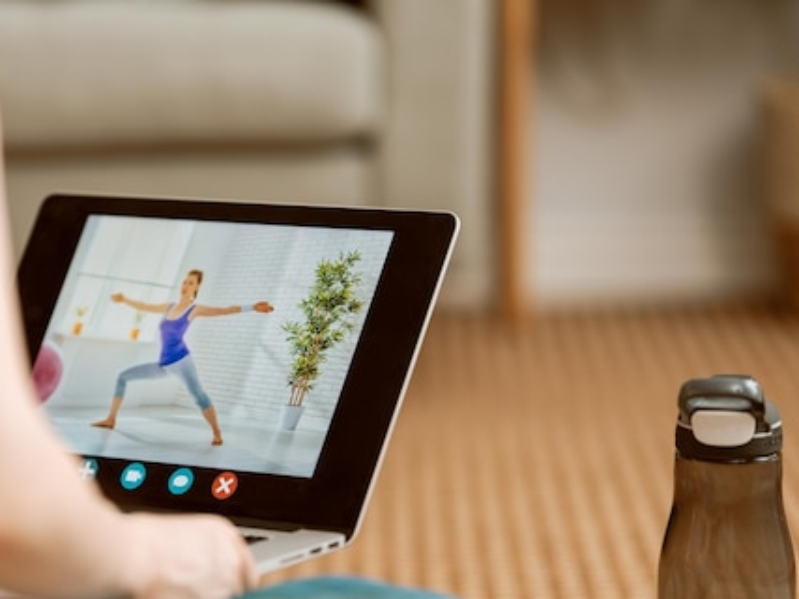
So how far is the water bottle seen at x=728, y=592 from the laptop seen at x=214, y=369 in feet?
They're about 1 foot apart.
If I'm looking through this camera, how far away is the black bottle lid seen at x=726, y=420 in feet?
About 6 feet.
Give me the depth of the laptop seen at x=214, y=369. Give it in feet.
Close to 6 feet.
From this vantage point, how far off is the water bottle seen at x=728, y=592 in feet?
Its depth is about 6 feet.
